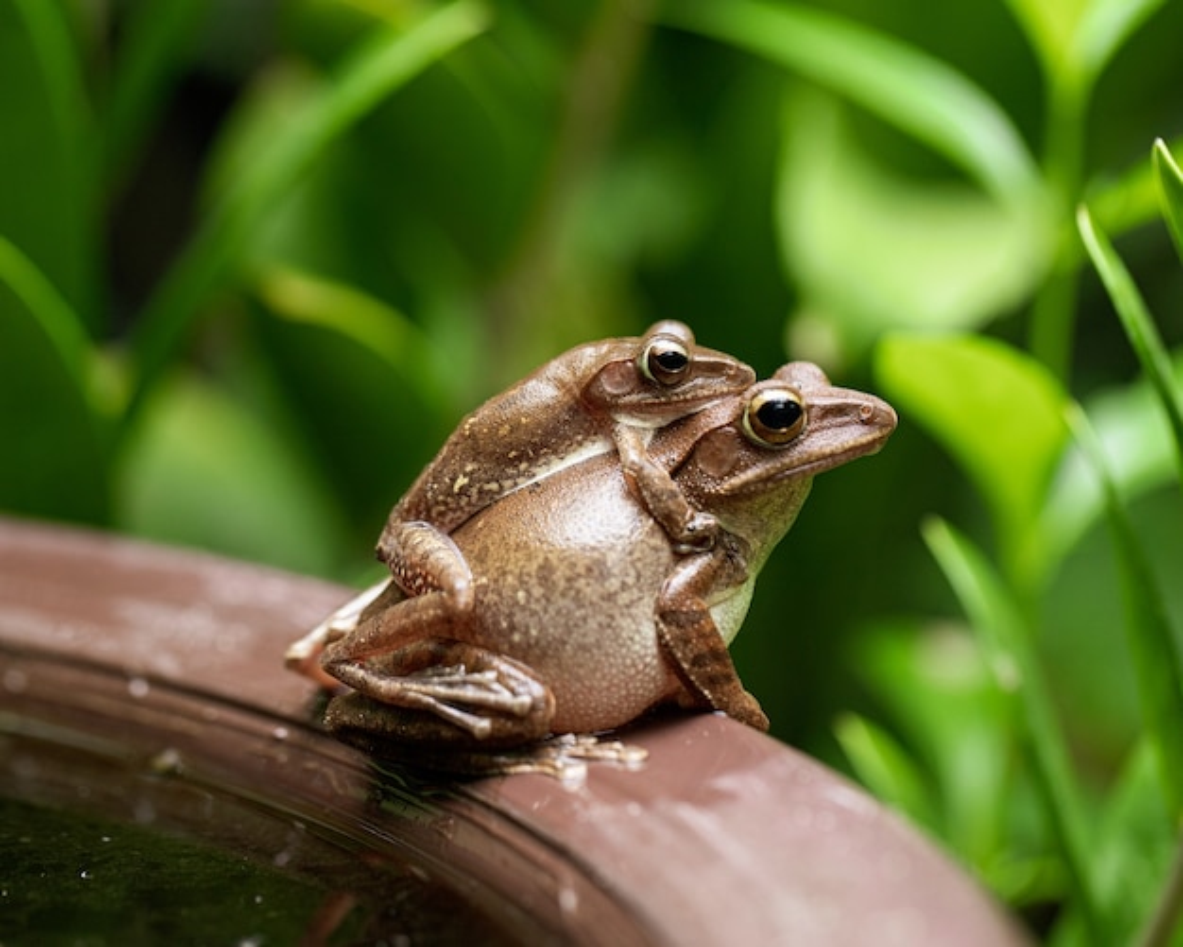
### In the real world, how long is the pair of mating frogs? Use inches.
2.6 inches.

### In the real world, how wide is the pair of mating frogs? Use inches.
1.8 inches.

